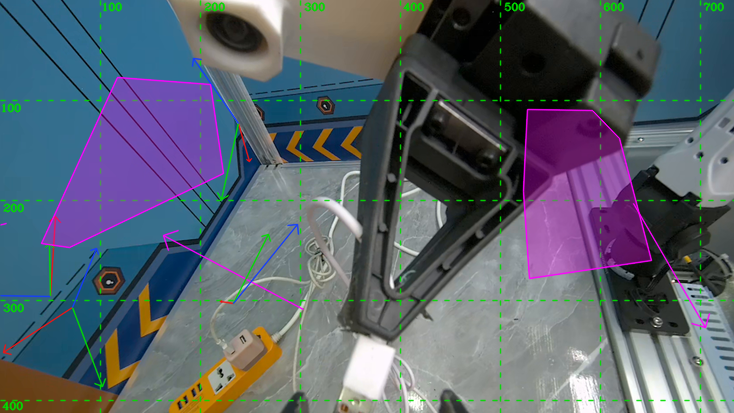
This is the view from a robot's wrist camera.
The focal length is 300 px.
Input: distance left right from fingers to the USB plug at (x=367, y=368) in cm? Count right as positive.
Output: -0.3
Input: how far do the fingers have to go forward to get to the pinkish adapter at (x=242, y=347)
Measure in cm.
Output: 23.4
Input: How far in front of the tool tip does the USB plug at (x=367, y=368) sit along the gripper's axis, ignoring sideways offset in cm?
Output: 0.7
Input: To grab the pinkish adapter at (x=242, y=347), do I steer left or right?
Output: left
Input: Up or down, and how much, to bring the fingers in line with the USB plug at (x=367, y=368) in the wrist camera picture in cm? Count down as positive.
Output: -0.8
